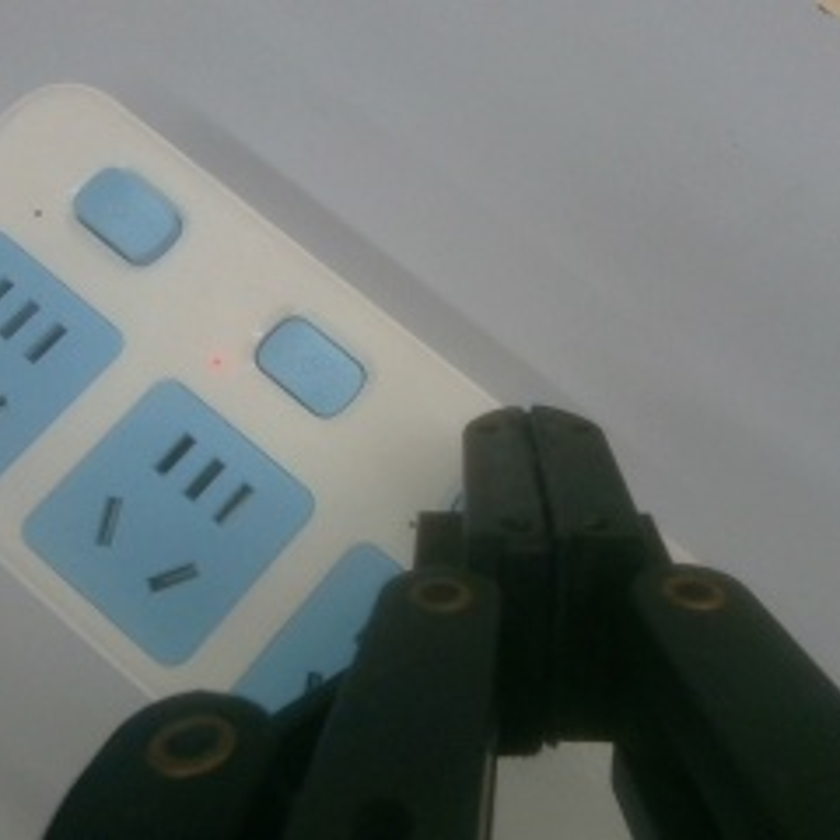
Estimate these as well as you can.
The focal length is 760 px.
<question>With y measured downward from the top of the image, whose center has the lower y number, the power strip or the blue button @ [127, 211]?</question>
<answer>The blue button</answer>
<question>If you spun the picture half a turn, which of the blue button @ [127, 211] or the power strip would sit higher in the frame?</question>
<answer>The power strip</answer>
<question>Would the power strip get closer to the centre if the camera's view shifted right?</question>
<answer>No</answer>
